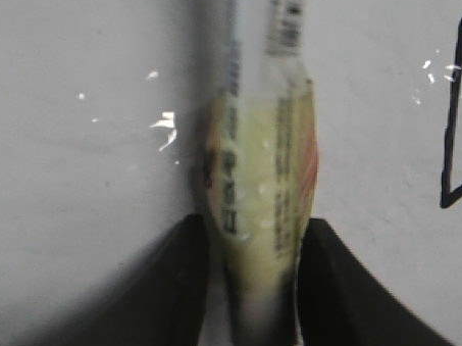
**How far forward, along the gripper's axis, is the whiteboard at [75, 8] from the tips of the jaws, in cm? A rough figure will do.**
2 cm.

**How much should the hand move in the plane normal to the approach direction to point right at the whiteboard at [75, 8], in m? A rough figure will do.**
Shift 0.04 m left and 0.05 m up.

